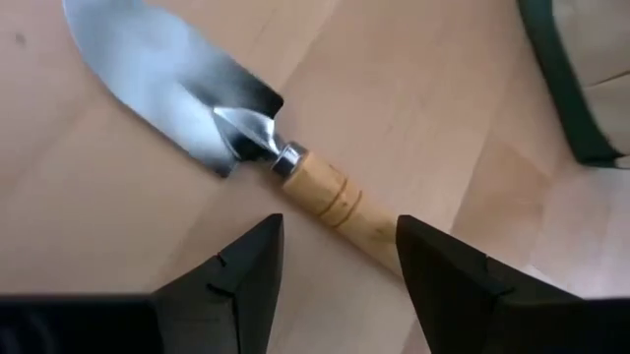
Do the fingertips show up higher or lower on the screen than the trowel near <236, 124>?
In the shot, the fingertips appear lower than the trowel near <236, 124>.
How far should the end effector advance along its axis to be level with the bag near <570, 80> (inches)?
I'd say 2.9 inches.
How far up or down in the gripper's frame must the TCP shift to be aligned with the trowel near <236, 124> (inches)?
It's 1.4 inches up.
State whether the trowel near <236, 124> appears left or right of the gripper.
left
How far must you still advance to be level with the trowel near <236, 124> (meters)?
0.008 meters ahead.
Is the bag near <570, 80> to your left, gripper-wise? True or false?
False.
